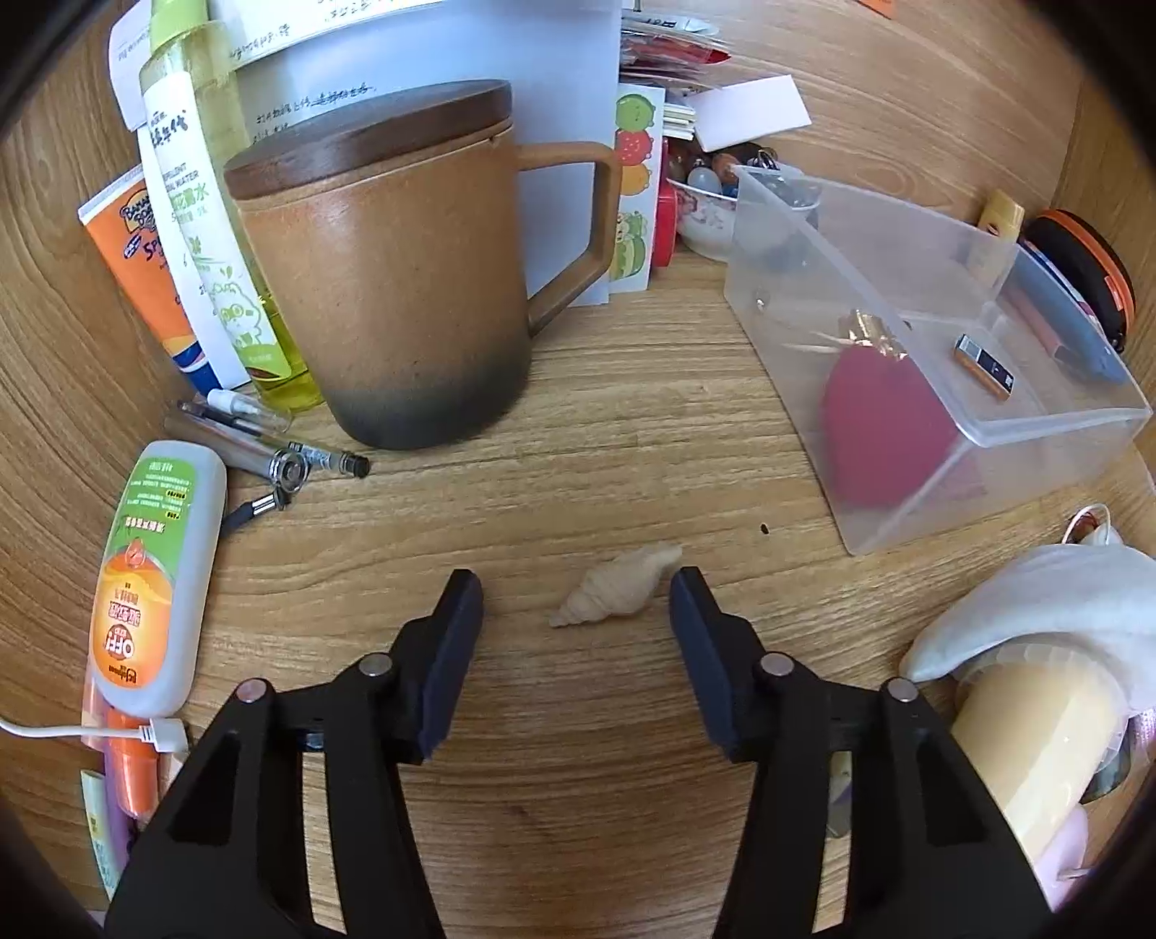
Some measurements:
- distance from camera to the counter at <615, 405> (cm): 16.8
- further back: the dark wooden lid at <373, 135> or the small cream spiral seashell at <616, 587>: small cream spiral seashell
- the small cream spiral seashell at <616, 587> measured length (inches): 1.7
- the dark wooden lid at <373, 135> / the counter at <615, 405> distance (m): 0.125
